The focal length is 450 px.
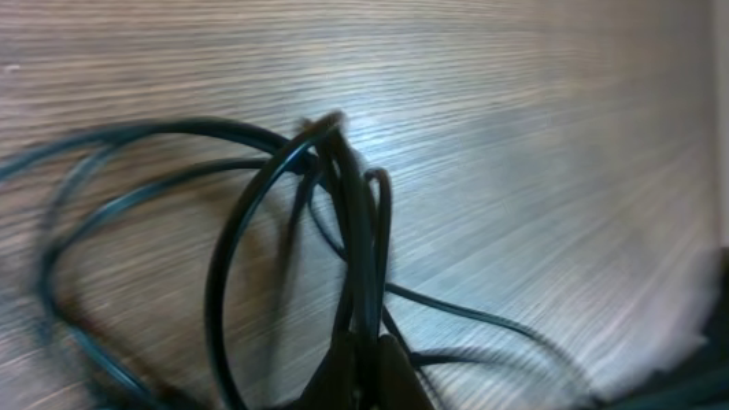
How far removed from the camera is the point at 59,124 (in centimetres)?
13.4

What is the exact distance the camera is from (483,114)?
27.5 cm

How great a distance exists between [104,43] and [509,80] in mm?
238

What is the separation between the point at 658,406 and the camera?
0.11m

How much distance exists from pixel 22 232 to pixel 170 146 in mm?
50

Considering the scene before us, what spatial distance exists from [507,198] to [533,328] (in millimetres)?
103

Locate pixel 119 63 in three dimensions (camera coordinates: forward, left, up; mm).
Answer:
(144, 80, 46)

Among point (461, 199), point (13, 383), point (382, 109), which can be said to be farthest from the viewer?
point (461, 199)

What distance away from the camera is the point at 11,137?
0.13m

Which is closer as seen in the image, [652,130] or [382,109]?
[382,109]

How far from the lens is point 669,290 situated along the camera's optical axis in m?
0.55

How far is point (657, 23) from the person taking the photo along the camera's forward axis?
492 millimetres

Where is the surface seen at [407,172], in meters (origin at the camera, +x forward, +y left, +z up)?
(0.233, -0.023, 0.017)

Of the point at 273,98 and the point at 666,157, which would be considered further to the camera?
the point at 666,157

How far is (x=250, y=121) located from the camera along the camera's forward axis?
6.86 inches

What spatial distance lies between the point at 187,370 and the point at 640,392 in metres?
0.14

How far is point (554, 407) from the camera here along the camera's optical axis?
349 mm
